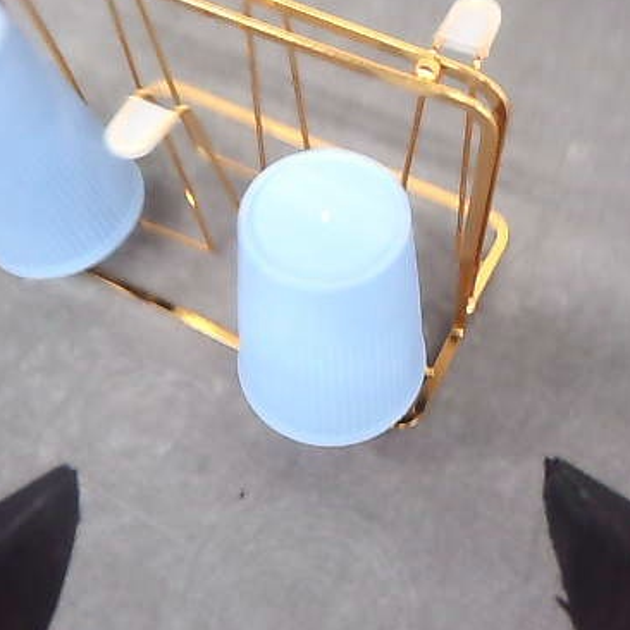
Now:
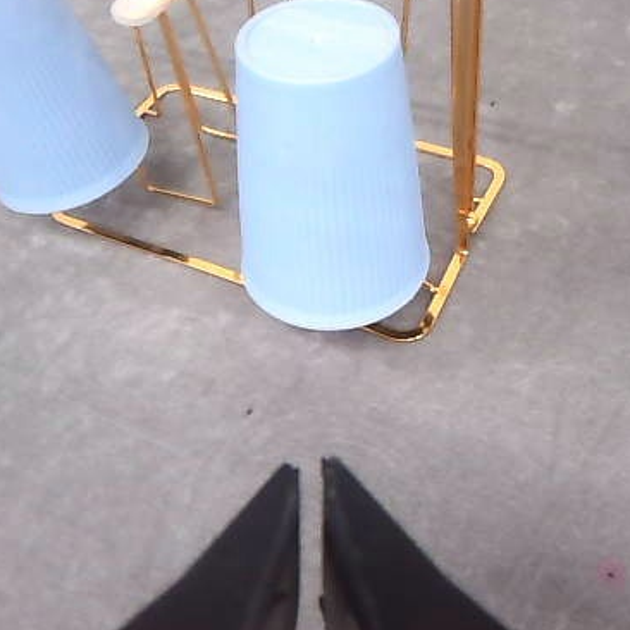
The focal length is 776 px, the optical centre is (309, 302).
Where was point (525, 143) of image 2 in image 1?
[533, 195]
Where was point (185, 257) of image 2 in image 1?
[180, 310]
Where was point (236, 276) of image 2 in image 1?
[231, 339]
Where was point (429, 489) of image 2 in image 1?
[410, 593]
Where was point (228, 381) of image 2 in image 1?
[221, 459]
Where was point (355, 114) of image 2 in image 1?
[359, 307]
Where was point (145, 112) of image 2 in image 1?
hidden
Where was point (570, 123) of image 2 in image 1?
[581, 173]
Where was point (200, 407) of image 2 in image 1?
[194, 486]
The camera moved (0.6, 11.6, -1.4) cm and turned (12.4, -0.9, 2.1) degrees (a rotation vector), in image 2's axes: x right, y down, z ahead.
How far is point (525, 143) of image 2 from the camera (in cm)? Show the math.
Same point in image 1: (533, 195)
Lens distortion: small
With the camera's turn undone = (533, 195) rotated by (-12.4, 0.9, -2.1) degrees = (544, 355)
Parallax in y = 355 - 143 = 212 px
Pixels from centre = 355 - 302 = 53 px
Depth = (focal length * move down - pixels from centre * move ahead) / parallax = (776 * 11.6 - 53 * (-1.4)) / 212 = (9001.6 - (-74.2)) / 212 = 9075.8 / 212 = 42.8 cm
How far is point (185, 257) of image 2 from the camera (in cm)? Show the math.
Same point in image 1: (180, 310)
Lens distortion: small
With the camera's turn undone = (180, 310) rotated by (-12.4, 0.9, -2.1) degrees = (193, 485)
Parallax in y = 485 - 257 = 228 px
Pixels from centre = 485 - 302 = 183 px
Depth = (focal length * move down - pixels from centre * move ahead) / parallax = (776 * 11.6 - 183 * (-1.4)) / 228 = (9001.6 - (-256.2)) / 228 = 9257.8 / 228 = 40.6 cm
